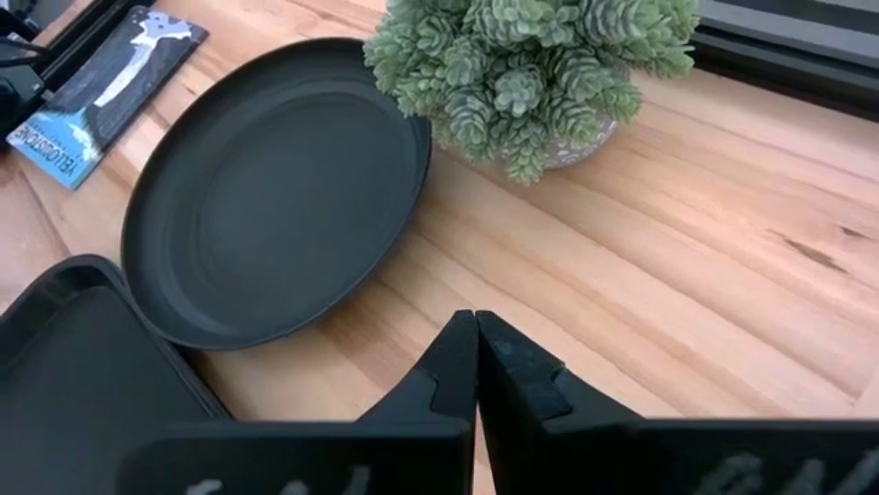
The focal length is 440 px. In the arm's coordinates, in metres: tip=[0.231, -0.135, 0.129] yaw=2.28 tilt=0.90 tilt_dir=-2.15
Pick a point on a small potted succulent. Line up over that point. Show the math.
Small potted succulent: pixel (534, 69)
Where the gripper would land: (548, 407)
Error right in the image ≈ 0.022 m (as if seen from straight overhead; perspective puts the point's pixel left of the landing spot)
Error up in the image ≈ 0.125 m
Image right, in the arm's axes = (cos(yaw), sin(yaw)) = (cos(2.28), sin(2.28)) = (-0.651, 0.759)
Image up, in the arm's axes = (-sin(yaw), cos(yaw)) = (-0.759, -0.651)
Move = error right × image right + error up × image up = 0.022 × (-0.651, 0.759) + 0.125 × (-0.759, -0.651) = (-0.109, -0.065) m
Target = tip + move = (0.231, -0.135) + (-0.109, -0.065) = (0.122, -0.200) m
Distance to move = √((-0.109)² + (-0.065)²) = 0.127 m
Already lined up (within 0.02 m)? 0.127 ≥ 0.02, so no
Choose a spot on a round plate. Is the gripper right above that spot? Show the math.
Round plate: pixel (275, 193)
Where the gripper would land: (548, 407)
Error right in the image ≈ -0.187 m
Error up in the image ≈ 0.164 m
Image right, in the arm's axes = (cos(yaw), sin(yaw)) = (cos(2.28), sin(2.28)) = (-0.651, 0.759)
Image up, in the arm's axes = (-sin(yaw), cos(yaw)) = (-0.759, -0.651)
Move = error right × image right + error up × image up = -0.187 × (-0.651, 0.759) + 0.164 × (-0.759, -0.651) = (-0.003, -0.249) m
Target = tip + move = (0.231, -0.135) + (-0.003, -0.249) = (0.228, -0.384) m
Distance to move = √((-0.003)² + (-0.249)²) = 0.249 m
Lined up (within 0.02 m)? 0.249 ≥ 0.02, so no
